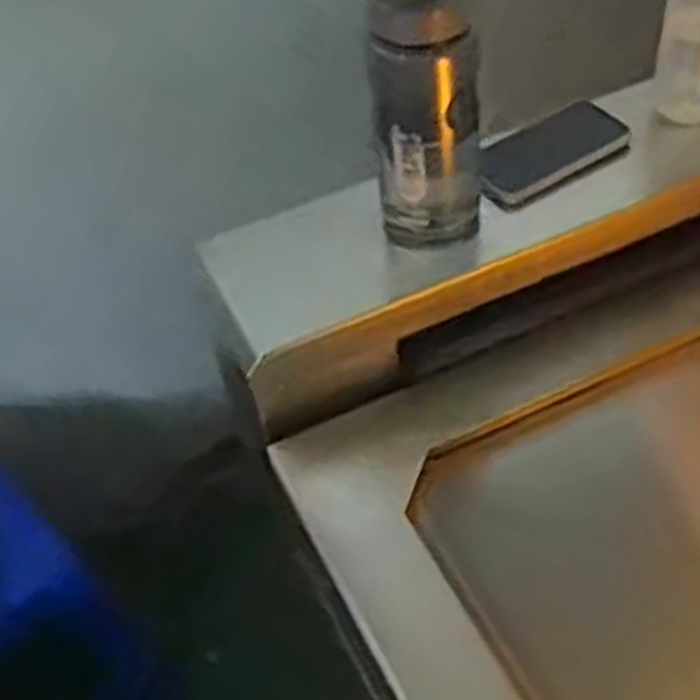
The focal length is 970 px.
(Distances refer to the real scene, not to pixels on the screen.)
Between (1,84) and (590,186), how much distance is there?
939mm

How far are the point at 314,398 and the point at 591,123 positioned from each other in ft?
1.374

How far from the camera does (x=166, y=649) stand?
1.965 meters

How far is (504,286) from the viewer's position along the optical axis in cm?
89.5

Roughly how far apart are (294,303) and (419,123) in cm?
20.4

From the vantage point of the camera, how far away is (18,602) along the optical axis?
1.905 meters

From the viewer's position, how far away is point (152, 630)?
198.5 centimetres

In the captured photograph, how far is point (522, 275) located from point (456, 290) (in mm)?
73

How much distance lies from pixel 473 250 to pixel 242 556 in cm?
119.8

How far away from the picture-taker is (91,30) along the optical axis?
1525mm

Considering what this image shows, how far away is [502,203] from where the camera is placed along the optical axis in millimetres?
918

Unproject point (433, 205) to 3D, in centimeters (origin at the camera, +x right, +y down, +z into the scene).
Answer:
(7.8, -13.1, 88.5)

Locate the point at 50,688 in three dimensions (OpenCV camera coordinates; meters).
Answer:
(-0.571, 0.653, 1.921)

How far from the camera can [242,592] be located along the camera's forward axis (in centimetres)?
195.5

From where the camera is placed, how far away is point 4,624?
6.232ft

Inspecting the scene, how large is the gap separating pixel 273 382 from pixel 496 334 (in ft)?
0.789

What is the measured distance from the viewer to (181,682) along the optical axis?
1935 mm

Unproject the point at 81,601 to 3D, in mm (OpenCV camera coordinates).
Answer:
(-515, 490, 1940)
